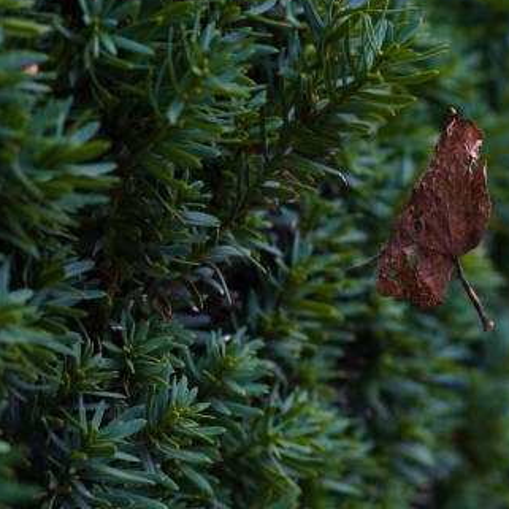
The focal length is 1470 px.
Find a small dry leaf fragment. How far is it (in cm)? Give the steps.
Pixel: (440, 222)
Opposite edges: (414, 302), (471, 121)
Span in pixels = sqrt((471 - 414)**2 + (302 - 121)**2) = 190 px
Physical span ~ 6.5 cm
Depth = focal length * physical span / span in pixels = 1470 * 6.5 / 190 = 50.3 cm
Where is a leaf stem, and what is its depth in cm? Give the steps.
Pixel: (473, 297)
Opposite edges: (454, 260), (489, 330)
Span in pixels = sqrt((489 - 454)**2 + (330 - 260)**2) = 78 px
Physical span ~ 2.6 cm
Depth = focal length * physical span / span in pixels = 1470 * 2.6 / 78 = 49.0 cm
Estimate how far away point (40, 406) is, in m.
0.455
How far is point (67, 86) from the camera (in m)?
0.449
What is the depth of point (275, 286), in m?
0.537
